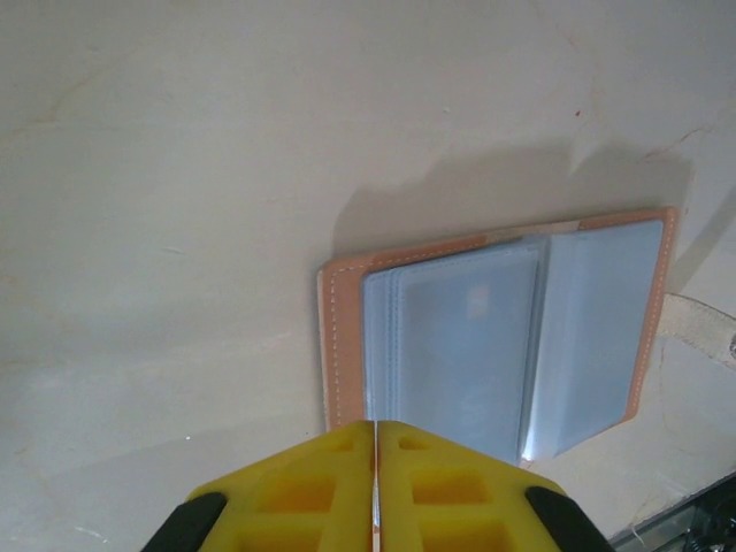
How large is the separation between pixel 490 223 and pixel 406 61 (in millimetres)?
59

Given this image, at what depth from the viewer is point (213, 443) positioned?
12.9 cm

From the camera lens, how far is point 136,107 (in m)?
0.097

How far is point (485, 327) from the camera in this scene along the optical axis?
5.87 inches

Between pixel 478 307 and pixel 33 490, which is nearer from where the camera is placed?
pixel 33 490

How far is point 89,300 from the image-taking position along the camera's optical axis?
4.09 inches

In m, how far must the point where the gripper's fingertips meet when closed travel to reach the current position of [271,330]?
0.048

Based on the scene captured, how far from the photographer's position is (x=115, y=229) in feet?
0.335

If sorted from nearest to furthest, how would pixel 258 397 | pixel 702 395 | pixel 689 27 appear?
pixel 258 397 < pixel 689 27 < pixel 702 395

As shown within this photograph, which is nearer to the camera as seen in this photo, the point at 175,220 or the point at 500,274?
the point at 175,220

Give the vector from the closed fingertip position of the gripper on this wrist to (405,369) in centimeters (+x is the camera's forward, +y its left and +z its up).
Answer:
(4.7, -1.0, 0.6)

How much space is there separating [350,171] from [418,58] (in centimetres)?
3.6

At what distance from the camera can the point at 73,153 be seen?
94 millimetres

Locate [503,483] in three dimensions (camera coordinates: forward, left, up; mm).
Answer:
(65, -20, -30)

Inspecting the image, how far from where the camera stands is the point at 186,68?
99mm

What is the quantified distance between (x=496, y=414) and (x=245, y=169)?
0.393 ft

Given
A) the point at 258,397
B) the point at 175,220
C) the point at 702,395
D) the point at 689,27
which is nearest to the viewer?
the point at 175,220

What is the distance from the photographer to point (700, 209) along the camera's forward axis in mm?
206

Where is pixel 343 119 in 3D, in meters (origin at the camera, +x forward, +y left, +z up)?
(0.118, 0.007, 0.041)

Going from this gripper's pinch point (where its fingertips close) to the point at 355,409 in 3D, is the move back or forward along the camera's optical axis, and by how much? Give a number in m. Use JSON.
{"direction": "forward", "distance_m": 0.049}

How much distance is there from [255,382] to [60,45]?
9.1 cm

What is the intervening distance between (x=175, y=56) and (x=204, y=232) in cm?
3.9

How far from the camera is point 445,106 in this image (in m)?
0.131

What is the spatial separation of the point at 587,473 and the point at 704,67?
19.2 centimetres

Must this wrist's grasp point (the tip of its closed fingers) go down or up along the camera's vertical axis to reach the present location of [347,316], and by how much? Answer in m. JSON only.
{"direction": "up", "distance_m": 0.023}

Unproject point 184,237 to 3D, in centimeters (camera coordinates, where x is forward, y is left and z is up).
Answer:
(10.9, 4.5, 0.9)

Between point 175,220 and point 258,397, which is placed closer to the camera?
point 175,220
